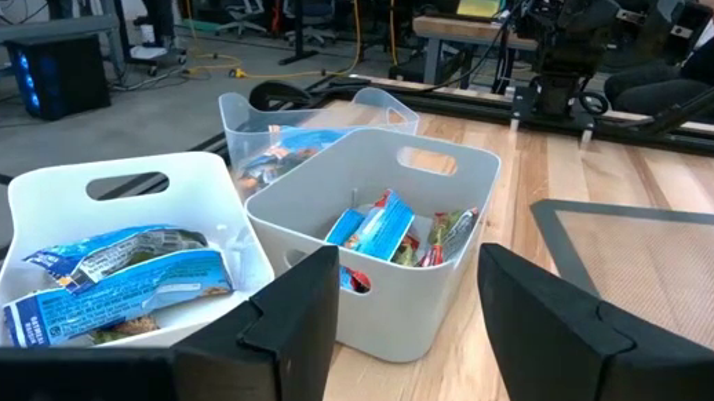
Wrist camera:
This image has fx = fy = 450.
- From the camera, how far is the spot at (488, 347)?
- 30.4 cm
- Distance of the spot at (181, 97) from the lens?
- 345.0 cm
- Quick one: the spot at (217, 164) nearer the lens than the spot at (94, 29)?
- yes
- Which one's further back, the spot at (615, 270) or the spot at (57, 2)?
- the spot at (57, 2)
- Give the depth of the spot at (598, 58) relative to the camera.
- 60.8 cm
- What is the true 3D distance from the spot at (488, 347) to the spot at (598, 58)?
- 49.5 cm
